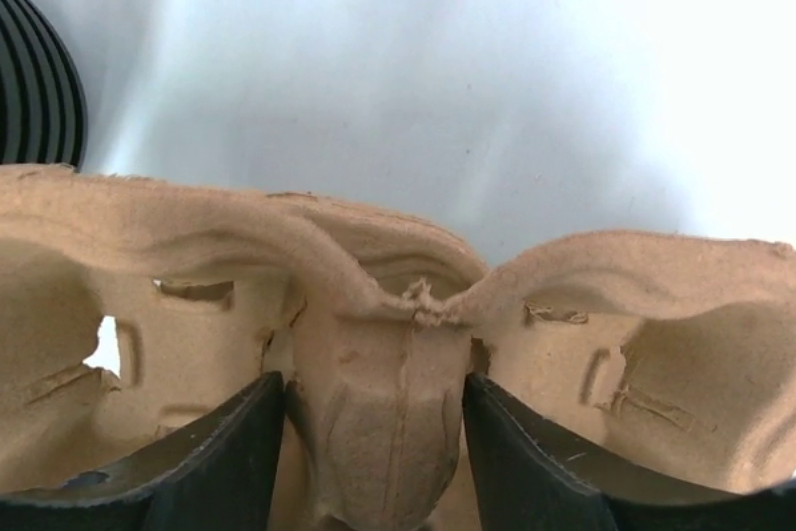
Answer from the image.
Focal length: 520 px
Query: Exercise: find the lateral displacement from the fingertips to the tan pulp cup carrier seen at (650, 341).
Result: right 8.0cm
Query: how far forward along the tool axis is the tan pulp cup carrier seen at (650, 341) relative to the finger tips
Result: 0.8cm
